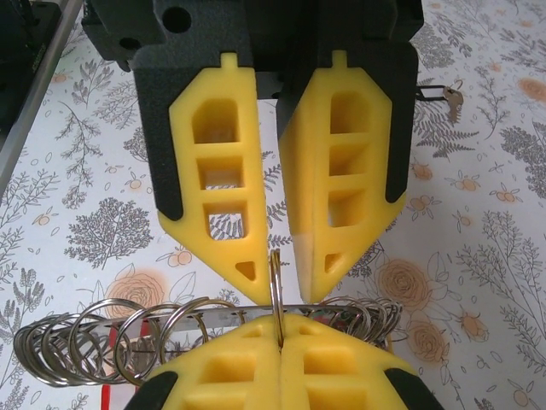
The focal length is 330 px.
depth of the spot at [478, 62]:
41.9 centimeters
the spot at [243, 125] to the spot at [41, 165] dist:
28.1 centimeters
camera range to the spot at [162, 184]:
7.8 centimeters
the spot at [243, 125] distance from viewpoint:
7.8 centimeters
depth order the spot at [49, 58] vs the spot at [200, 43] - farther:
the spot at [49, 58]
